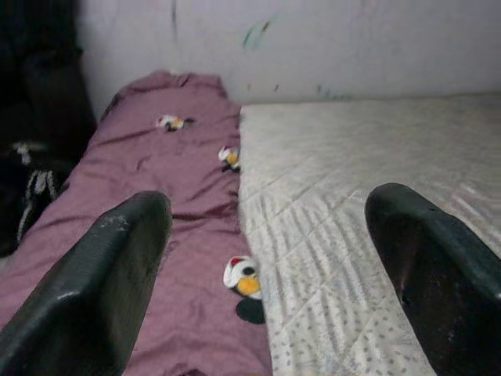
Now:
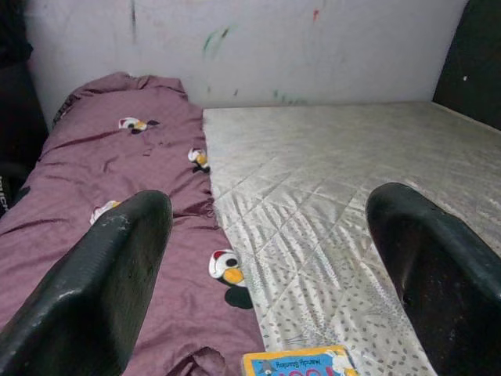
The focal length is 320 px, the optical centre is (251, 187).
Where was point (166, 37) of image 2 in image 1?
[206, 33]
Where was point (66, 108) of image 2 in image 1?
[112, 107]
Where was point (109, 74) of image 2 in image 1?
[151, 73]
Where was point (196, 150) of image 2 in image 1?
[228, 148]
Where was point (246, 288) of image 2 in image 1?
[260, 301]
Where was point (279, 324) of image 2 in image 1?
[291, 345]
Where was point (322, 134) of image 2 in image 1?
[366, 131]
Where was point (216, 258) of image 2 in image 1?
[232, 266]
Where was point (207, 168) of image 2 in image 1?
[238, 168]
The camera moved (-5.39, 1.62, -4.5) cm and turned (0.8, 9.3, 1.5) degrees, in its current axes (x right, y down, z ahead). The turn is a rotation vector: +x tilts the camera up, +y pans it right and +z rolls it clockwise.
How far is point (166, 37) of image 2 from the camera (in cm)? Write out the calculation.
Same point in image 1: (206, 33)
Lens distortion: small
With the camera's turn undone = (206, 33) rotated by (-0.8, -9.3, -1.5) degrees = (148, 35)
Disparity in x = 148 - 166 = -18 px
Pixels from centre = 148 - 251 = -103 px
Depth = (focal length · move right - pixels from centre · move ahead) / disparity = (320 · (-5.39) - (-103) · (-4.5)) / (-18) = (-1724.8 - 463.5) / (-18) = -2188.3 / (-18) = 121.6 cm
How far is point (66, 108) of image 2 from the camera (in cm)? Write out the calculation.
Same point in image 1: (112, 107)
Lens distortion: small
With the camera's turn undone = (112, 107) rotated by (-0.8, -9.3, -1.5) degrees = (43, 109)
Disparity in x = 43 - 66 = -23 px
Pixels from centre = 43 - 251 = -208 px
Depth = (focal length · move right - pixels from centre · move ahead) / disparity = (320 · (-5.39) - (-208) · (-4.5)) / (-23) = (-1724.8 - 936) / (-23) = -2660.8 / (-23) = 115.7 cm
